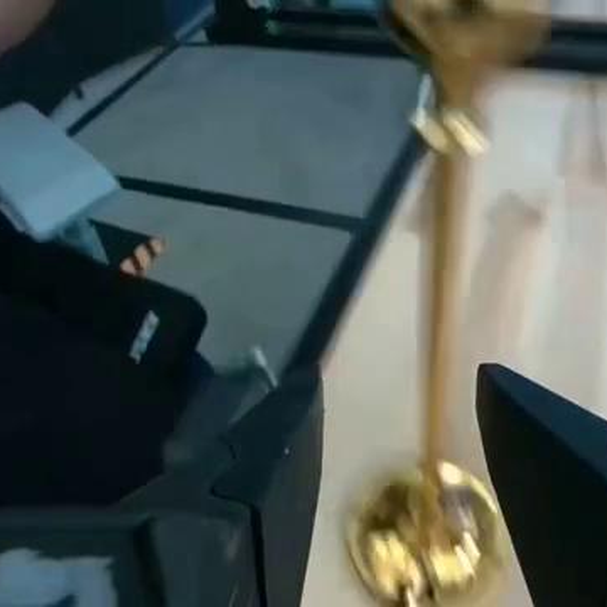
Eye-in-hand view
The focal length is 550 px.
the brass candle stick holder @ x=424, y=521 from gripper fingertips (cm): 14
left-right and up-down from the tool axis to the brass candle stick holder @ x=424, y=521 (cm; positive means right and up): (2, -11)
